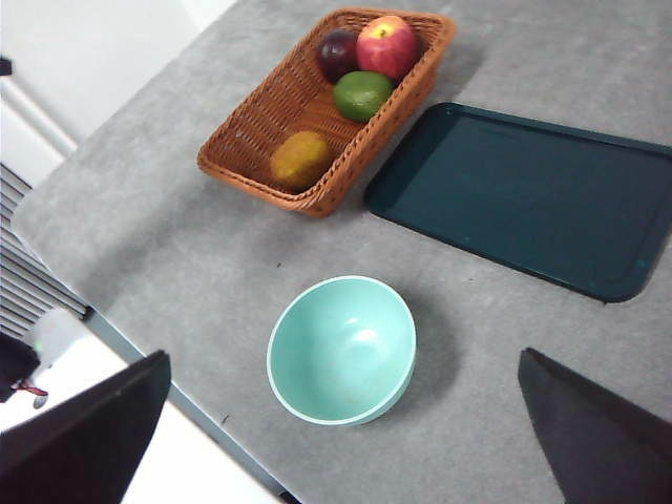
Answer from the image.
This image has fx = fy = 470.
<question>How far does the flat dark green tray near x=525, y=194 sit from the gripper fingertips, in millimeters? Leave out the unit.</question>
<answer>367</answer>
